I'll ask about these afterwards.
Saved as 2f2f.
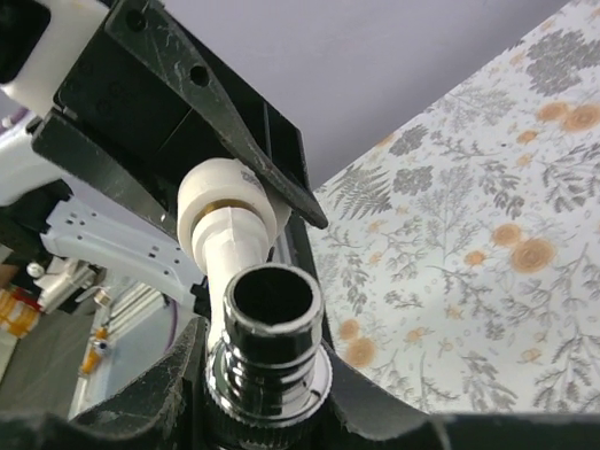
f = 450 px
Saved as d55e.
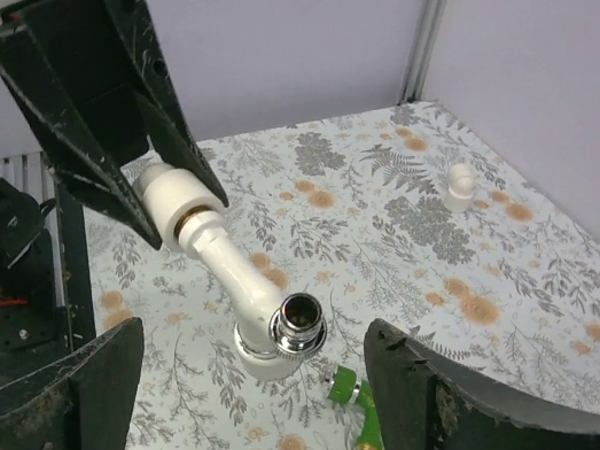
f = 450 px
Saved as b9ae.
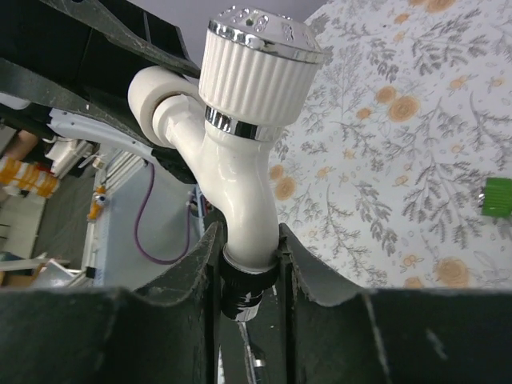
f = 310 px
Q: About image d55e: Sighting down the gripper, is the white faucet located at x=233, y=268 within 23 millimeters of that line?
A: No.
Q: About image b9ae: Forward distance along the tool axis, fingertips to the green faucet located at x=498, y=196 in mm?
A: 91
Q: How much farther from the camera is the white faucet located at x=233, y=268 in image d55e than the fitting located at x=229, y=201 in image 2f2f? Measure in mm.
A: 48
